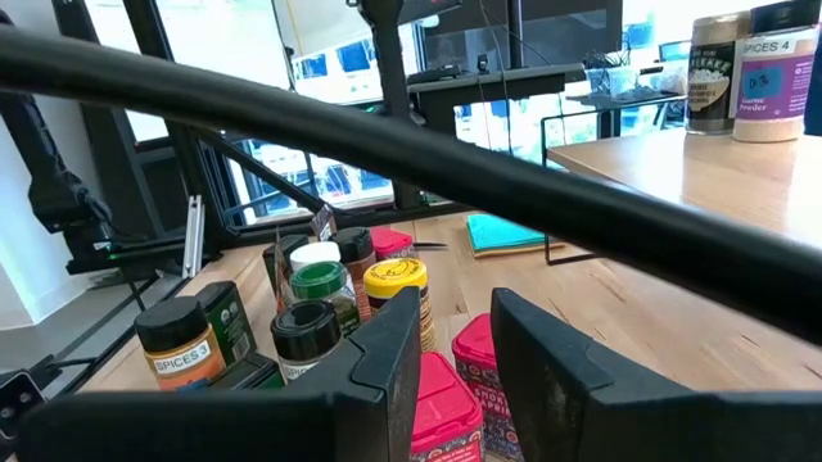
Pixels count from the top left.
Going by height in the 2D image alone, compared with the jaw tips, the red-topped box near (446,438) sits lower.
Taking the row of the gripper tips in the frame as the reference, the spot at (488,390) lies below it.
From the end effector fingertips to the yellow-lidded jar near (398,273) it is 20 cm.
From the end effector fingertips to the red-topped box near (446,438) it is 13 cm.
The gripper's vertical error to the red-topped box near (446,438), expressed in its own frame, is 11 cm down.
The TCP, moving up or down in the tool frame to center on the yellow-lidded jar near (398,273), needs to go 8 cm down.
